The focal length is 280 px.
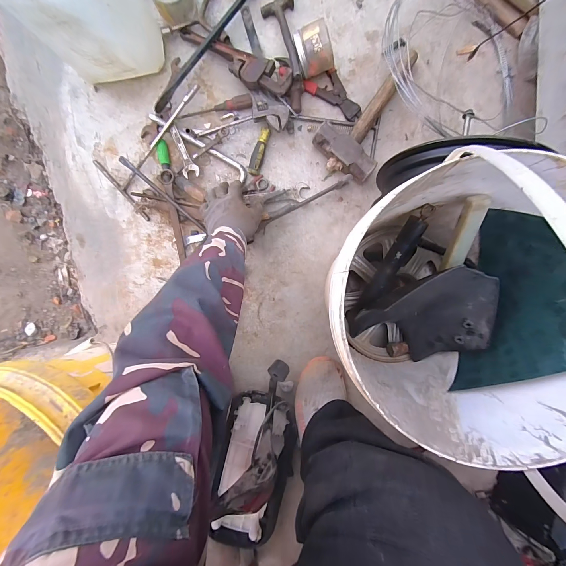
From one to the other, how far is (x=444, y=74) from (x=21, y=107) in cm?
102.9

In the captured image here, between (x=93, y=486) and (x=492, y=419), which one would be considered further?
(x=492, y=419)

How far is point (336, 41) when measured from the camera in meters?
0.612

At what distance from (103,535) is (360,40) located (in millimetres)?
850

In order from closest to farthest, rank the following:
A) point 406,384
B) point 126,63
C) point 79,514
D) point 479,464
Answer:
point 79,514, point 479,464, point 406,384, point 126,63

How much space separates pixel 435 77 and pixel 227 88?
46.2 centimetres

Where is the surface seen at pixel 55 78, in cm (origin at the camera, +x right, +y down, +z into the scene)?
(-53.1, -47.6, 65.2)

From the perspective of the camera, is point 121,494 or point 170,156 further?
point 170,156

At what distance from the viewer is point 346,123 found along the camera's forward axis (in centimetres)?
61.5

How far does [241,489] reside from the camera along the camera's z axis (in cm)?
45.2

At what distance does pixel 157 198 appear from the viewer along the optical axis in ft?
2.021

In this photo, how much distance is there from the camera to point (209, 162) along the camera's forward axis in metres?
0.639

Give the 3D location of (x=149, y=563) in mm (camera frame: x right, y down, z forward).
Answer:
(-71, 149, 148)

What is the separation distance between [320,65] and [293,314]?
1.722ft

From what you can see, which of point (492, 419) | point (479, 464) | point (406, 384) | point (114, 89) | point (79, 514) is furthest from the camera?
point (114, 89)

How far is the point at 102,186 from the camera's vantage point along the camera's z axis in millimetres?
659

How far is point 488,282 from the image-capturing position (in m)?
0.388

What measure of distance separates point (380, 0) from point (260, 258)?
0.614 m

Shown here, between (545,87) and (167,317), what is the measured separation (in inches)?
29.12

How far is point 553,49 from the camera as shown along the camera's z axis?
1.594 ft

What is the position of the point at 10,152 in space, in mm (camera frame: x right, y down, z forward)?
(-841, -402, 864)

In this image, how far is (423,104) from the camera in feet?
2.027
